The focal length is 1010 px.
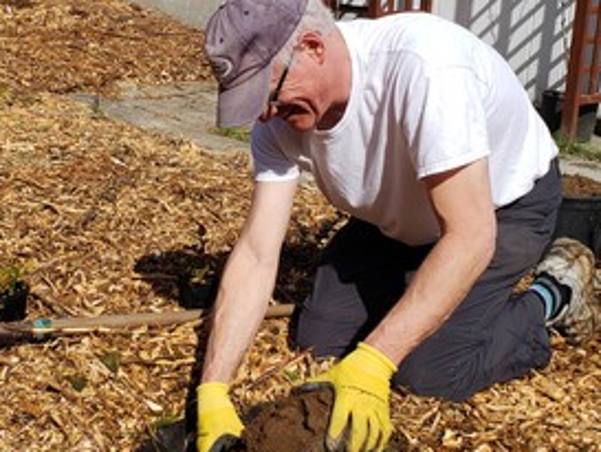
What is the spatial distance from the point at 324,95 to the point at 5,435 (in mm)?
1264

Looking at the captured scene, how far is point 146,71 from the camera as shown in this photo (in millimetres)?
7779

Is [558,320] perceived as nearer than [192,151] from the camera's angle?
Yes

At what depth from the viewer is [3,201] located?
4414 mm

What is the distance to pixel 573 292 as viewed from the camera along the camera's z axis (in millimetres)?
3447

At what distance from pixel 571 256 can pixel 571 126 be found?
2959mm

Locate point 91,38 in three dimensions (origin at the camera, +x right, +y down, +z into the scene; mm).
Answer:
(-1803, -1618, 8510)

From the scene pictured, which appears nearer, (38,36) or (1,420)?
(1,420)

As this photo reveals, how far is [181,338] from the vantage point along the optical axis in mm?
3311

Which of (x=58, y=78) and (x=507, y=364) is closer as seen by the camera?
(x=507, y=364)

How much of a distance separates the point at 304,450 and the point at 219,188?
2483 millimetres

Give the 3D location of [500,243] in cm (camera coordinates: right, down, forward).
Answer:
(59, 5, 314)

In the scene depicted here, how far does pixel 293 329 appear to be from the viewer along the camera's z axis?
335 cm

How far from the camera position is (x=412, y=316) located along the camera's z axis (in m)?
2.61

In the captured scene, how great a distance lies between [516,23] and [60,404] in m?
5.08

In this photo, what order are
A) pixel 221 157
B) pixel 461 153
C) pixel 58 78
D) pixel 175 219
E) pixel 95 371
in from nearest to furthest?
pixel 461 153, pixel 95 371, pixel 175 219, pixel 221 157, pixel 58 78

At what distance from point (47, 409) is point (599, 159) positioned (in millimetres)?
4203

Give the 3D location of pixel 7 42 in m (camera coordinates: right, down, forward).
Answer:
(-2.43, -1.52, 8.09)

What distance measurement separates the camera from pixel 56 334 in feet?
10.6

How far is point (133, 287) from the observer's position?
3.70 meters

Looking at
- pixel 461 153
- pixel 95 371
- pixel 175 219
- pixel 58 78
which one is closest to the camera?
pixel 461 153

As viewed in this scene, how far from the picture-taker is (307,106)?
102 inches

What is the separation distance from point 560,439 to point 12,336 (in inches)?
64.2
